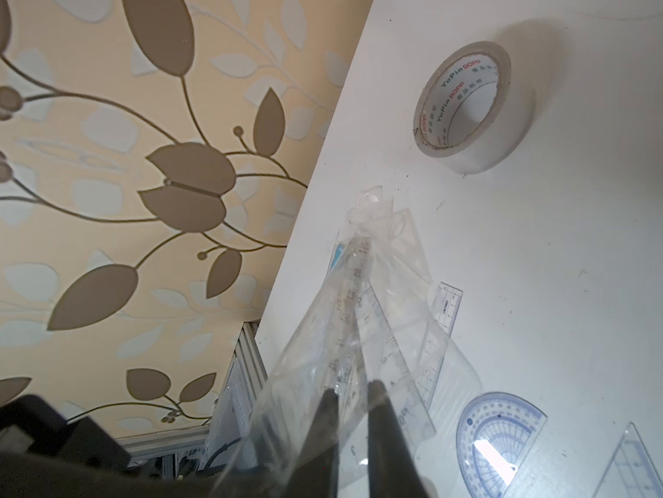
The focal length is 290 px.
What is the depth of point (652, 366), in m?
0.169
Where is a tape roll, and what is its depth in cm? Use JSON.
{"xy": [474, 111], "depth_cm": 30.0}
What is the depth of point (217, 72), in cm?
48.7
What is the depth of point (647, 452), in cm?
16.5
